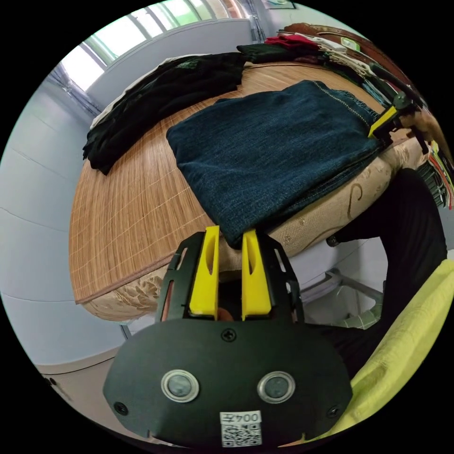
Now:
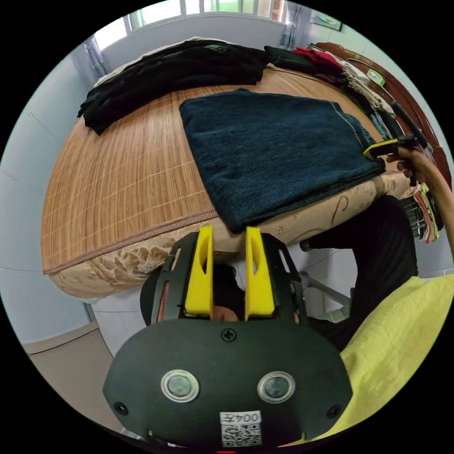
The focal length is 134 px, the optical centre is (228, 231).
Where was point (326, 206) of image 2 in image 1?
[337, 202]
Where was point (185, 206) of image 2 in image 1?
[186, 234]
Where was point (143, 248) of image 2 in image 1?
[157, 276]
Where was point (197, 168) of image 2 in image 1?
[192, 194]
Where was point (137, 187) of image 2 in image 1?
[144, 221]
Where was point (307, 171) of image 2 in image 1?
[304, 169]
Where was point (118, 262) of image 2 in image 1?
[139, 290]
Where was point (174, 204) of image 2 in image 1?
[176, 233]
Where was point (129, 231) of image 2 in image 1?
[143, 263]
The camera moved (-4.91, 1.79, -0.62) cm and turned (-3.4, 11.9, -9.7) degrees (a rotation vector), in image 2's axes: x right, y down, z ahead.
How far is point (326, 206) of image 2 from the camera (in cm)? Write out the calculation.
In image 1: (337, 202)
Lens distortion: too large to triangulate
Depth ≈ 24.9 cm
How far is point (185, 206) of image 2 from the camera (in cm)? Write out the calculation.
In image 1: (186, 234)
Lens distortion: small
With the camera's turn undone = (186, 234) rotated by (3.4, -11.9, 9.7) degrees = (154, 216)
Parallax in x = 154 − 185 = -31 px
Pixels from centre = 154 − 228 = -74 px
Depth = (focal length × move right − pixels from centre × move ahead) ÷ parallax = (134 × (-4.91) − (-74) × (-0.62)) ÷ (-31) = (-657.94 − 45.88) ÷ (-31) = -703.82 ÷ (-31) = 22.7 cm
